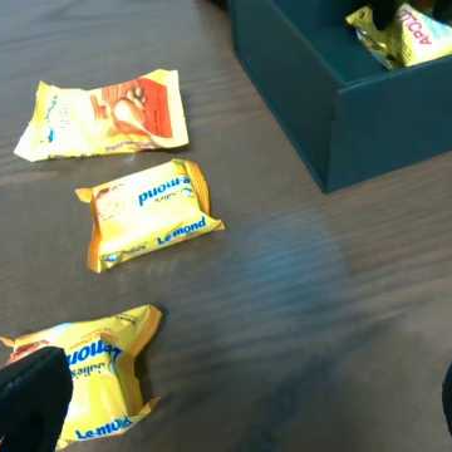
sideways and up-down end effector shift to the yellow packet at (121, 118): left 91 mm / up 16 mm
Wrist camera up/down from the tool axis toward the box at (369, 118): up
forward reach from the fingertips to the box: 152 mm
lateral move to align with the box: right 63 mm
